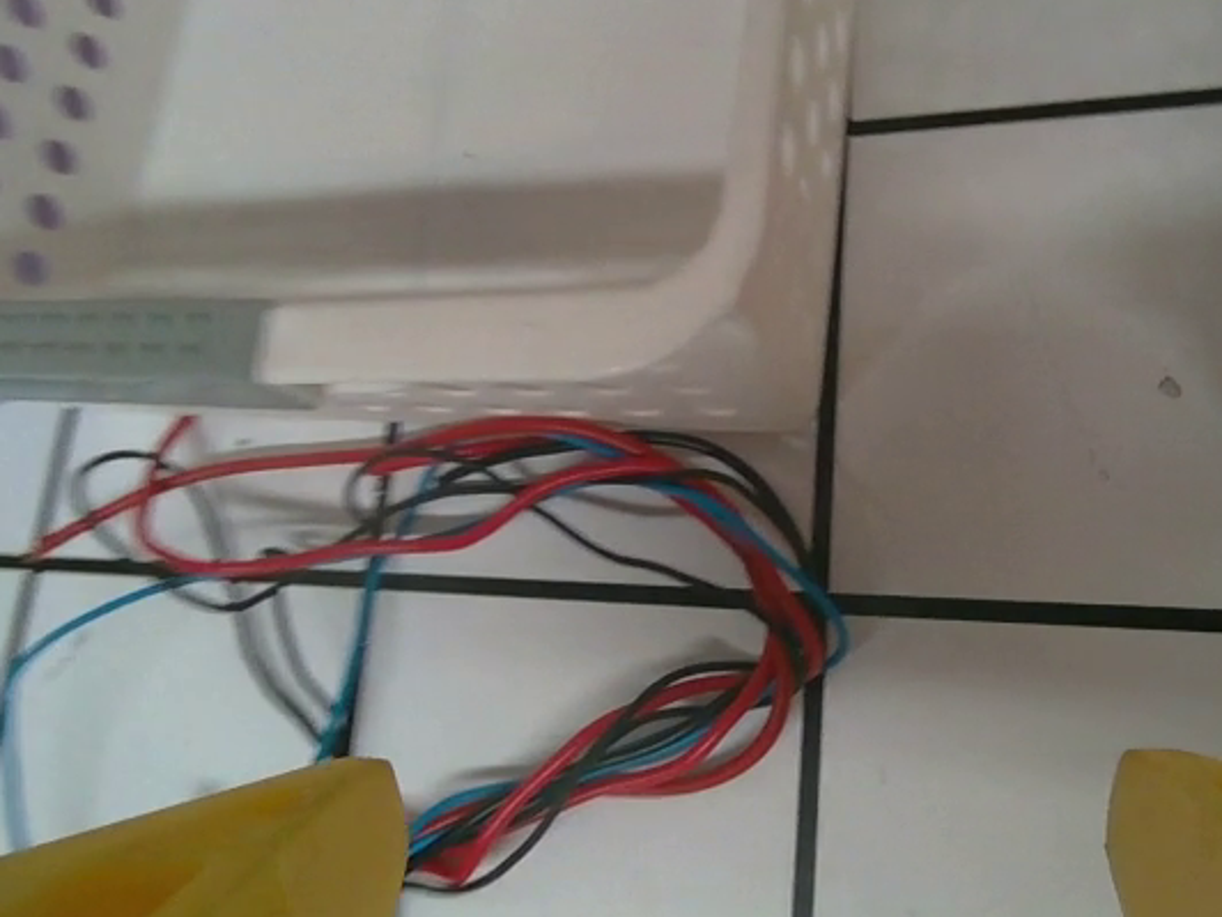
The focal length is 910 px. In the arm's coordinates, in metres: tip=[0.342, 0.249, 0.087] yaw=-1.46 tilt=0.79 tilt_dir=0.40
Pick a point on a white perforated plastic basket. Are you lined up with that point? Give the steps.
White perforated plastic basket: at (529, 329)
Going straight down, the gripper lands at: (868, 772)
Gap right in the picture: about -0.023 m
Gap up in the picture: about 0.052 m
Picture right, in the arm's axes = (cos(yaw), sin(yaw)) = (cos(-1.46), sin(-1.46)) = (0.111, -0.994)
Picture up, in the arm's axes = (-sin(yaw), cos(yaw)) = (0.994, 0.111)
Move = gap right * picture right + gap up * picture up = -0.023 * (0.111, -0.994) + 0.052 * (0.994, 0.111) = (0.049, 0.029) m
Goal = tip + move = (0.342, 0.249) + (0.049, 0.029) = (0.391, 0.278) m
Distance to move = sqrt(0.049^2 + 0.029^2) = 0.057 m
Lined up (within 0.02 m)? 0.057 >= 0.02, so no
